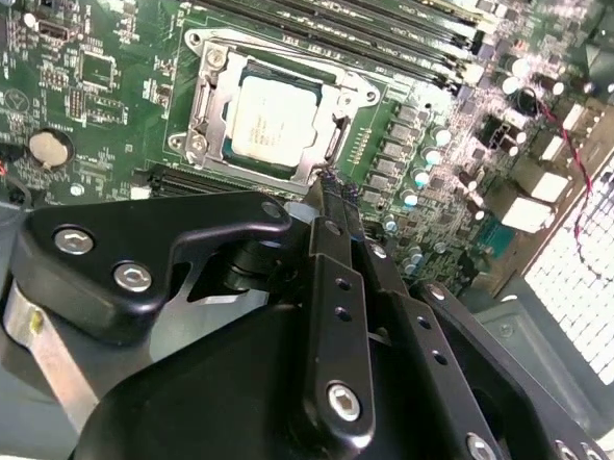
Input: I'd like to know the distance between the spot at (142, 432) and the cpu cover at (335, 136).
Output: 192 mm
Input: At what distance from the camera does the cpu cover at (335, 136) appear?
Output: 225 mm
Input: How far into the scene is the spot at (248, 136), counting from the camera?
Output: 220 mm
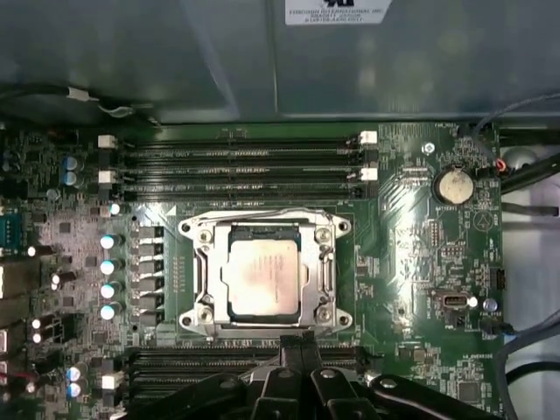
Input: I'd like to know the distance between the cpu cover at (325, 278) and the green circuit board at (420, 262).
Output: 58 mm
Input: At what distance from the camera does the green circuit board at (420, 262) appear?
Output: 207 mm
Input: How far into the scene is the cpu cover at (325, 278), counting from the camera?
Output: 201 mm
